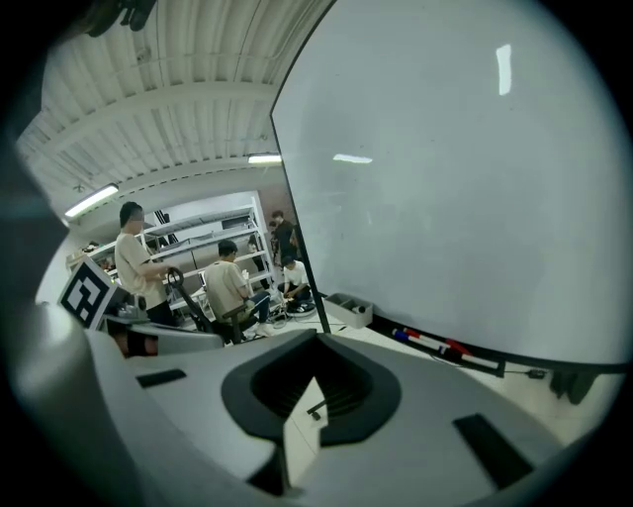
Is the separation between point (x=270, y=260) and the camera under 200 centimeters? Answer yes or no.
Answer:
no
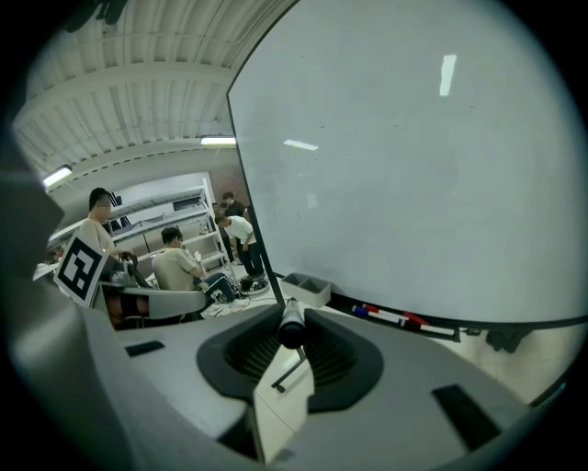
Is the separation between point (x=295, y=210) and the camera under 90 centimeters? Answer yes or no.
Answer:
yes
